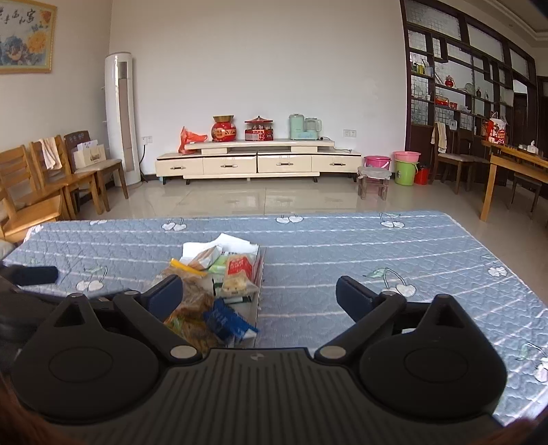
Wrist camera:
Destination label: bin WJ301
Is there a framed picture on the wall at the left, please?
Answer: Yes, a framed picture of flowers hangs there.
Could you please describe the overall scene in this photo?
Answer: Black gripper fingers reach over a blue surface with a floral pattern, where a light-coloured container holds a mix of colourful packets. Behind it is a room with a long low white cabinet against a pale wall, wooden chairs on the left, and dark shelving and a wooden table on the right.
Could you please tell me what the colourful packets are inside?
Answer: A light-coloured container
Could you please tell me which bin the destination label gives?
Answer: The destination label gives bin WJ301.
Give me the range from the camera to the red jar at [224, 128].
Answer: ~2.51 metres
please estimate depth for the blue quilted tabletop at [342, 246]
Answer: ~0.48 metres
